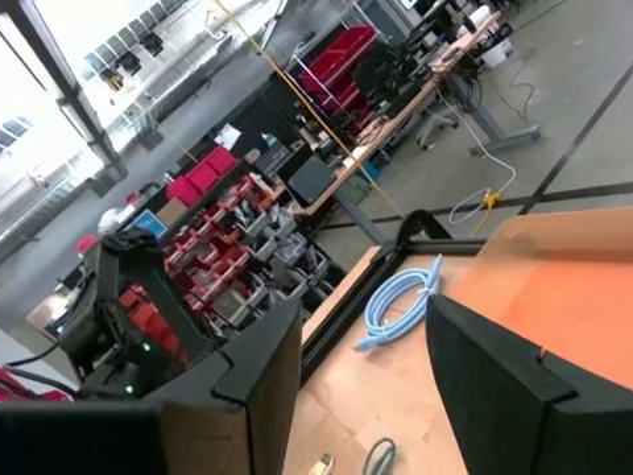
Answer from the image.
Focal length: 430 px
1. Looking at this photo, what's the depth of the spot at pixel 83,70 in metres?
3.97 m
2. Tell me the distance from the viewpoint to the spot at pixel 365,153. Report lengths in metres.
2.59 m
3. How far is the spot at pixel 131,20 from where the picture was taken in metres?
3.97 m
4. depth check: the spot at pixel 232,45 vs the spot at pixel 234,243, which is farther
the spot at pixel 232,45
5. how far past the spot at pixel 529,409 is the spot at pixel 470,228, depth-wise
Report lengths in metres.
2.67 m
